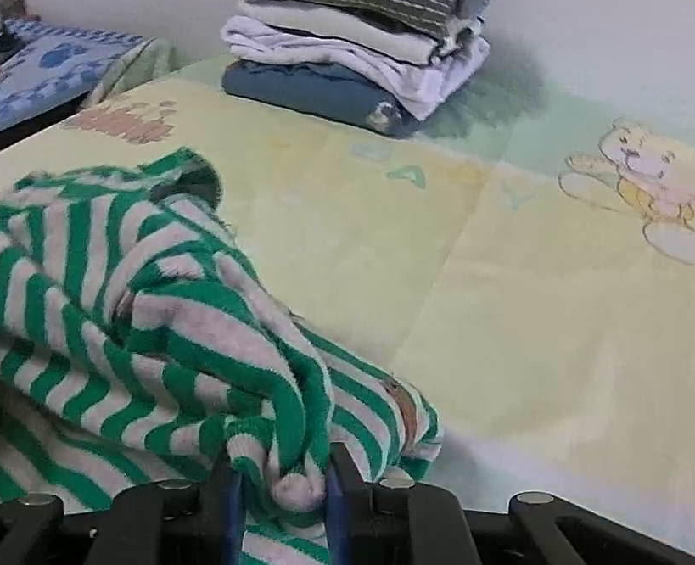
Pixel (472, 486) sits 279mm from the camera.
The image puts pixel (13, 554) at a depth of 65mm.
Measured point to point, pixel (297, 278) and pixel (508, 455) are 173mm apart.
Given pixel (439, 553) and pixel (5, 100), the farther one from the lens is pixel (5, 100).
Ranking pixel (307, 204) and pixel (297, 278) by depth, the farther comes out as pixel (307, 204).
Pixel (508, 455) sits 295mm from the camera.
